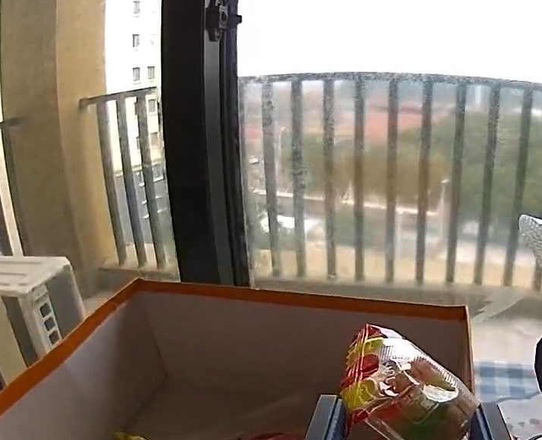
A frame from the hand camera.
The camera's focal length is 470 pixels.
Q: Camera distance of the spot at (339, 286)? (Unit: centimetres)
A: 69.0 centimetres
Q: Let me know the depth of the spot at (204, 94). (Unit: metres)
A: 0.586 metres
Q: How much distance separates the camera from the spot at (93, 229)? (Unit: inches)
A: 98.0 inches
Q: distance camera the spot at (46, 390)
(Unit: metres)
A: 0.294 metres
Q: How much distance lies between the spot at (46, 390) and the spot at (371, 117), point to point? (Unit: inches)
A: 19.3 inches
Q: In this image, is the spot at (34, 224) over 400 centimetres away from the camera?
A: No
